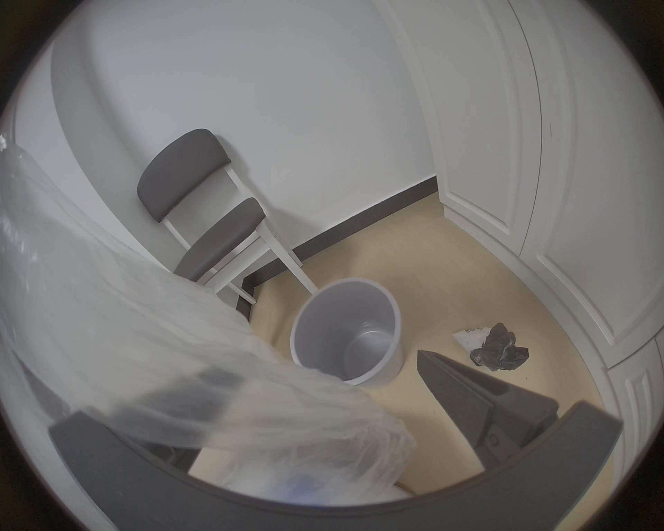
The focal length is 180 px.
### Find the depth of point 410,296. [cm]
Roughly 55.7 centimeters.

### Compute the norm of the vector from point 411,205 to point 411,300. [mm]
Around 561 millimeters, point to point.

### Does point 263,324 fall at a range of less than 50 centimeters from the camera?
no

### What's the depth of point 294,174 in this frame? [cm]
That's 69.3 centimeters.

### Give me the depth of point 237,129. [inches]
The camera is 20.7 inches from point 237,129.

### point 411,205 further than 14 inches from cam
yes

